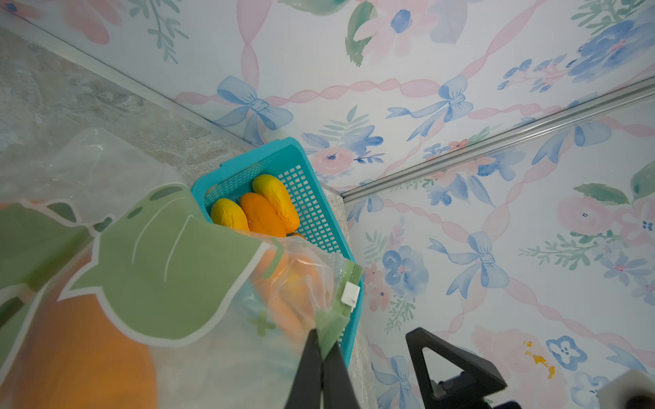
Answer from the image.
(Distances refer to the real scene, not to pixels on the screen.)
[INFO] distance the spot at (323, 321) to the spot at (412, 234): 71.0 centimeters.
[INFO] camera depth of the spot at (412, 234): 73.9 centimeters.
[INFO] est. distance the spot at (522, 147) to the spot at (412, 124): 34.7 centimeters.
[INFO] the spot at (412, 124) distance from viewpoint: 54.6 centimeters.
[INFO] more distant of the spot at (323, 321) / the spot at (458, 74): The spot at (458, 74).
[INFO] the spot at (314, 99) observed depth: 42.7 centimeters.
